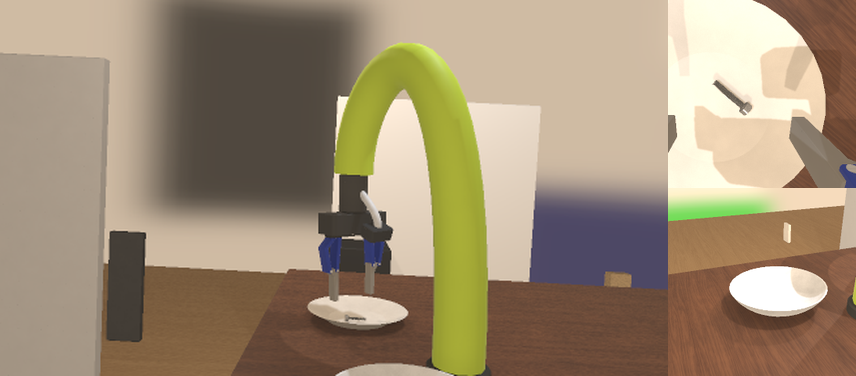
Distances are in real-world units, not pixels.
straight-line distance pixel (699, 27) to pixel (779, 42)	6.3 cm
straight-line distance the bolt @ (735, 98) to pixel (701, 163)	8.0 cm
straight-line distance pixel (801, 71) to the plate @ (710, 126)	9.4 cm
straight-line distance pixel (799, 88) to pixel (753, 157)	8.0 cm
